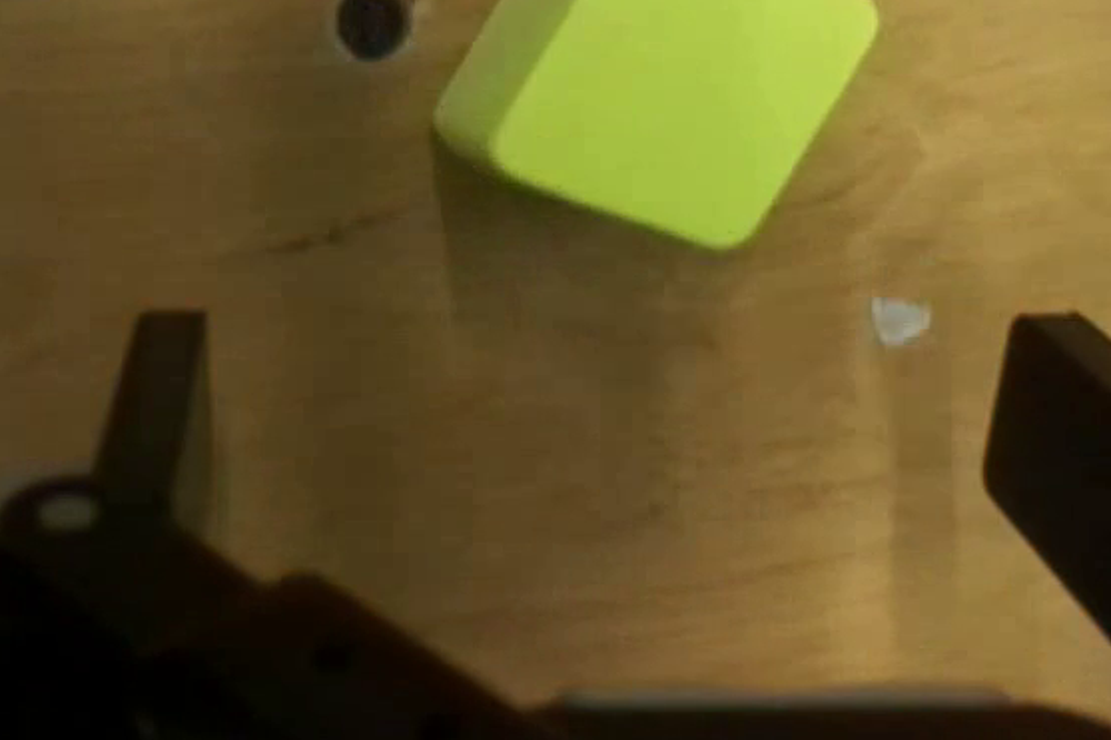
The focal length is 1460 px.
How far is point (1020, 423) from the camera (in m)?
0.156
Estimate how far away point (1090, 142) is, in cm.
17.5
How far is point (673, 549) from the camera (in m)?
0.178
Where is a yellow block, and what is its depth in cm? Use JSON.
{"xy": [685, 80], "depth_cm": 14.4}
